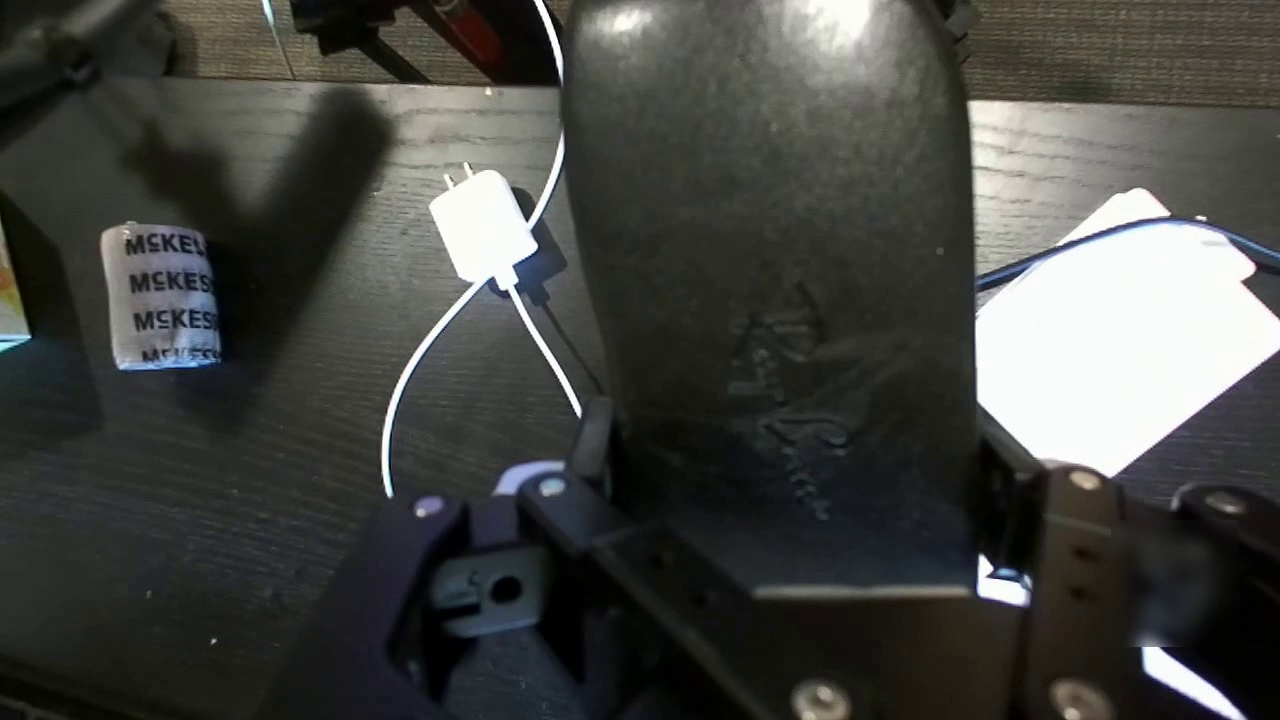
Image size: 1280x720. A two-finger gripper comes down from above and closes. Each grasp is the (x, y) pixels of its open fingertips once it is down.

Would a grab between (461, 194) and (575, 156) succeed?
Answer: No

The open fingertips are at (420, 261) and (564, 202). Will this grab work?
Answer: Yes

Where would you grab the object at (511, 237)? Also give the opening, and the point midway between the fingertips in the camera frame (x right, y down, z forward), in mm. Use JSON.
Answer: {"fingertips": [[445, 270], [548, 215]], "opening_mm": 66, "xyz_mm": [-81, -65, 403]}

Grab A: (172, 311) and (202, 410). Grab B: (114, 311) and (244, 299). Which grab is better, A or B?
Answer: B

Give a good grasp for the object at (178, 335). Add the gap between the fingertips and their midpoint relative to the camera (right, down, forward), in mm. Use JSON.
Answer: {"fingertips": [[128, 372], [243, 327]], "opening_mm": 82, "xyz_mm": [-265, -7, 425]}

